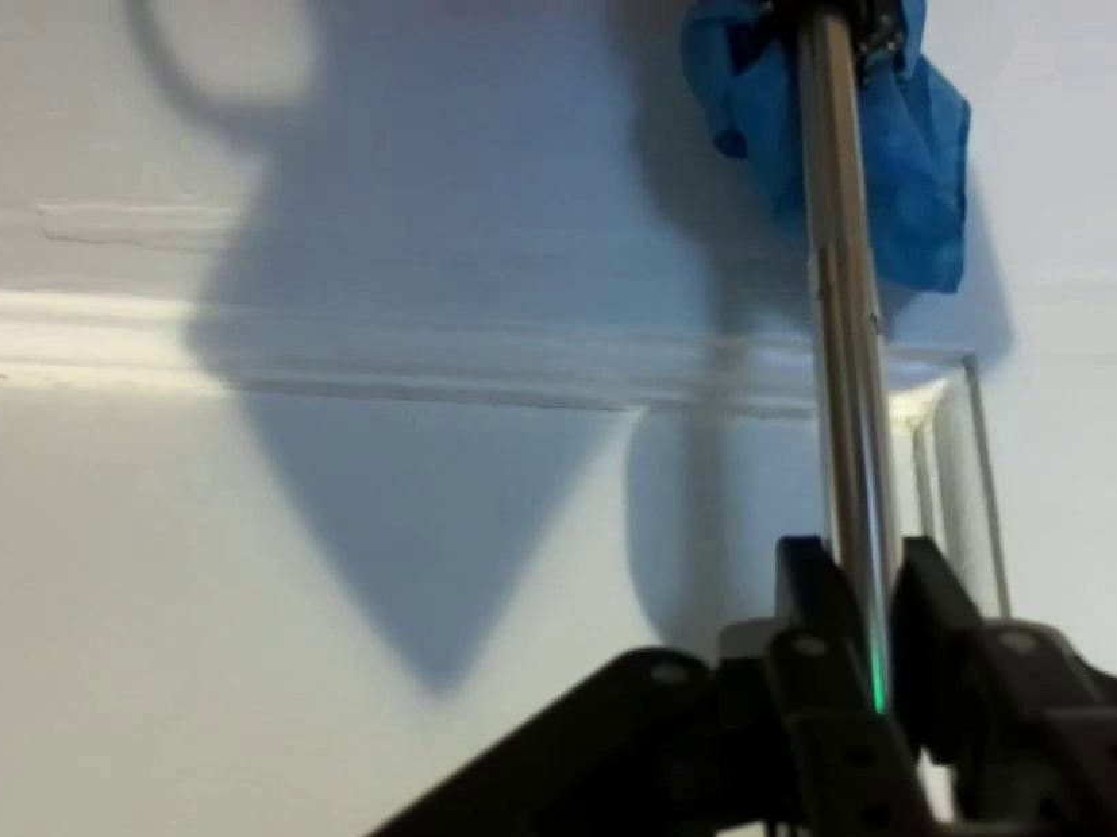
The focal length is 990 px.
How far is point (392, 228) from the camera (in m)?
0.239
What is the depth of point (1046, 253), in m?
0.249
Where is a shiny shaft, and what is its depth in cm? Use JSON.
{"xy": [854, 434], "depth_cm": 16.4}
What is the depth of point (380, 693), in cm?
20.5
